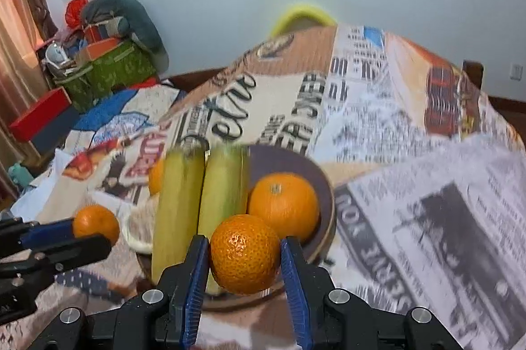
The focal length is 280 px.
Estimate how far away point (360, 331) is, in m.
0.060
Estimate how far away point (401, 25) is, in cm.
105.0
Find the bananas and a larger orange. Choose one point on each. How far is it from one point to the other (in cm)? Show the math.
Bananas: at (201, 203), depth ≈ 20.8 cm
Larger orange: at (284, 205), depth ≈ 20.4 cm
Offset in the image plane ≈ 6.2 cm
Depth offset = 20.8 - 20.4 = 0.4 cm
Total distance = sqrt(offset in the image plane^2 + depth offset^2) = sqrt(6.2^2 + 0.4^2) = 6.2 cm
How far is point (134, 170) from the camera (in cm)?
35.7
